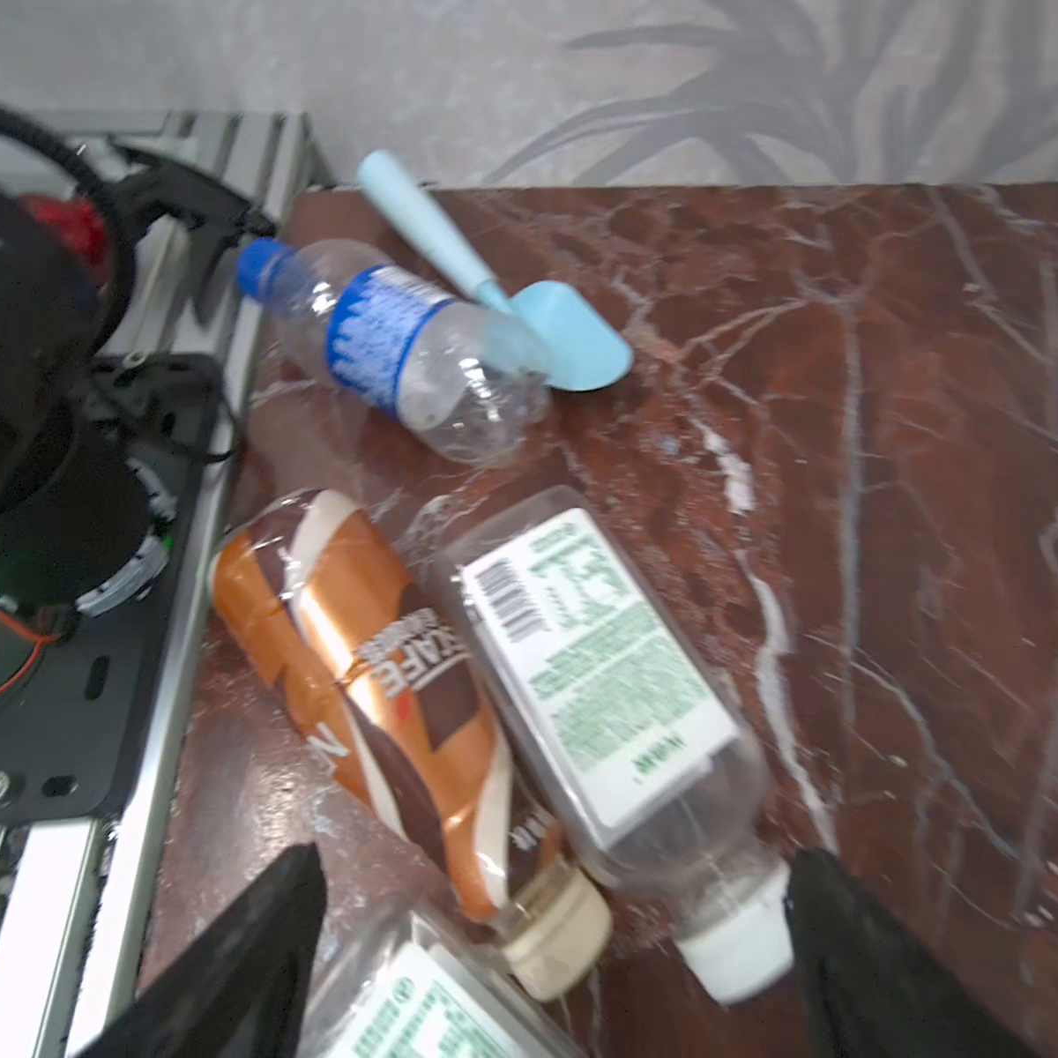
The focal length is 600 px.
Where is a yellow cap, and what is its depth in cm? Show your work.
Location: (554, 949)
Opposite edges: (538, 916), (591, 968)
Span in the image = √((591 − 538)² + (968 − 916)²) = 74 px
Real span ≈ 2.1 cm
Depth = focal length × real span / span in the image = 600 × 2.1 / 74 = 17.0 cm
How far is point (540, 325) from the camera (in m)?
0.320
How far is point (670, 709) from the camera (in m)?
0.193
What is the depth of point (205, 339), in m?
0.313
